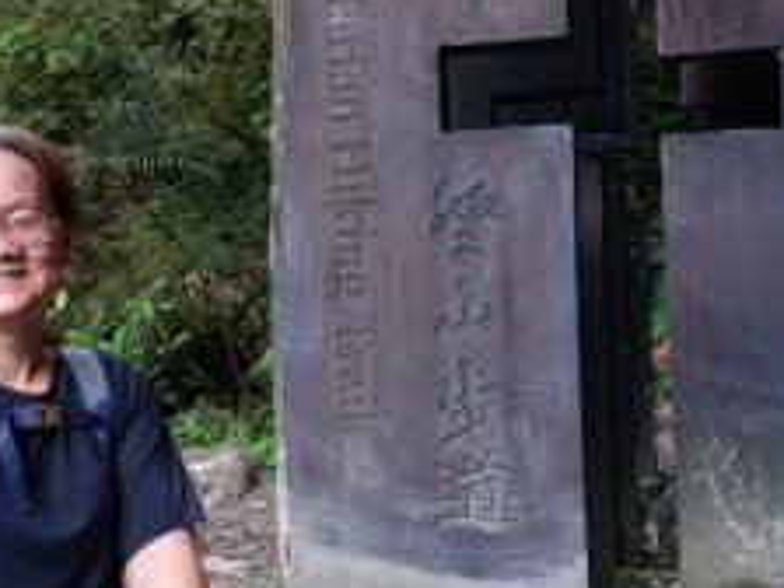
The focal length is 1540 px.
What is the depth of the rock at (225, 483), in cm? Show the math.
Endpoints: (192, 485), (255, 463)
Actual size ≈ 26.4 cm
Size in pixels = √((255 - 192)² + (485 - 463)²) = 67 px
Distance = focal length · actual size / size in pixels = 1540 · 26.4 / 67 = 606.8 cm
